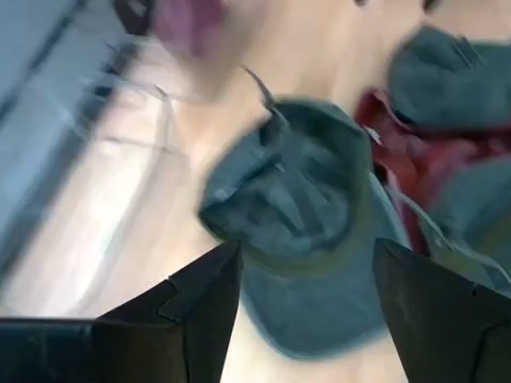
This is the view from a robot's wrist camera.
[INFO] range to the maroon fabric at pixel x=417, y=159: 35.9 centimeters.
[INFO] L/R of the maroon fabric at pixel x=417, y=159 w.r.t. gripper: Right.
[INFO] gripper tip distance to the hat at pixel x=294, y=201: 24.8 centimeters.
